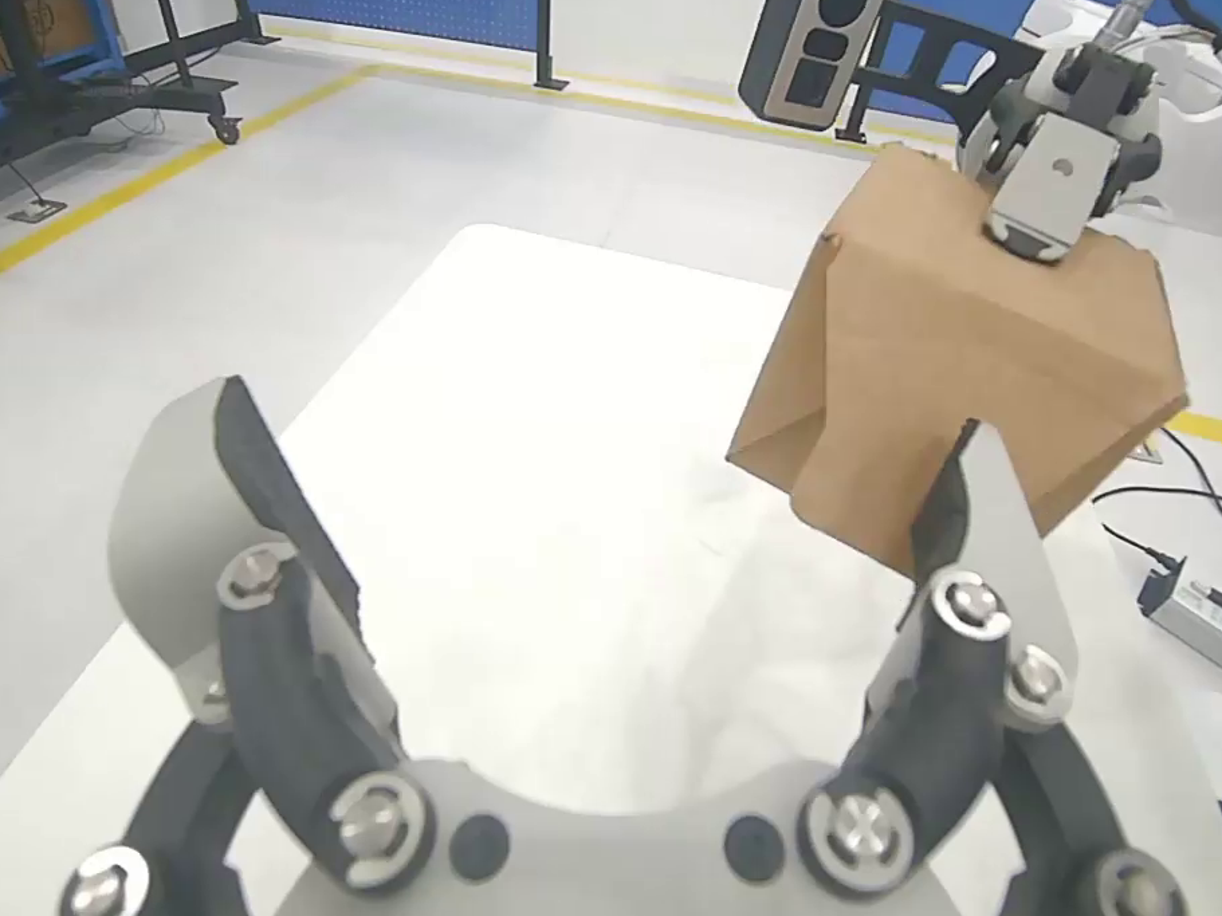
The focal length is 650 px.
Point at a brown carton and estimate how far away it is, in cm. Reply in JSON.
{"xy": [912, 327], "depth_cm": 14.3}
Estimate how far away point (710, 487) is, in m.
0.453
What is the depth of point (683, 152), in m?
2.558
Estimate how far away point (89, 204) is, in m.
1.807
